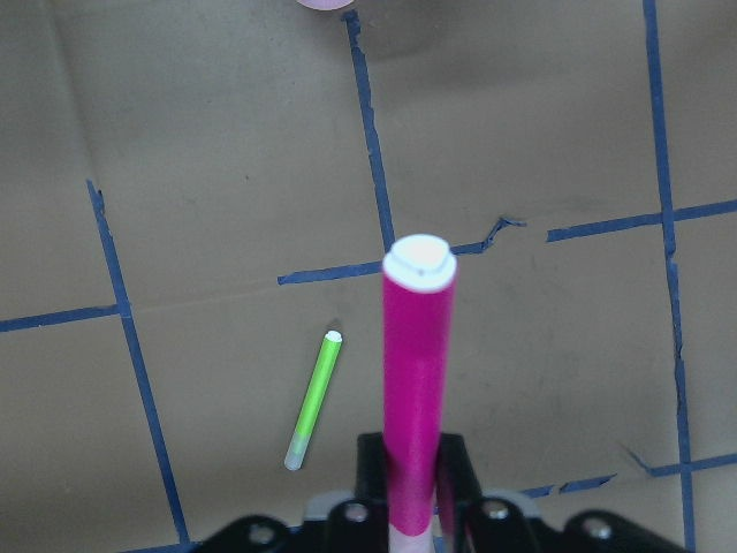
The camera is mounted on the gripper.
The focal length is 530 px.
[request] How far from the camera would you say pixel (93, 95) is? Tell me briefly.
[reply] Roughly 43.7 centimeters from the viewpoint.
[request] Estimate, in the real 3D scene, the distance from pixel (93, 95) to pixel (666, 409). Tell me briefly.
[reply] Roughly 57.1 centimeters.
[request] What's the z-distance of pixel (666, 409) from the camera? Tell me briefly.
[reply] 48.8 centimeters.
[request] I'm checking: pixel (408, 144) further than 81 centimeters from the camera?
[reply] no
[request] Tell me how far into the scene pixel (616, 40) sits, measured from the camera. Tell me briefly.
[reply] That's 43.4 centimeters.
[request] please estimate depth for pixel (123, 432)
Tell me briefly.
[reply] About 48.7 centimeters.
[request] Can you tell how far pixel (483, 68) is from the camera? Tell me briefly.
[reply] Looks like 43.6 centimeters.
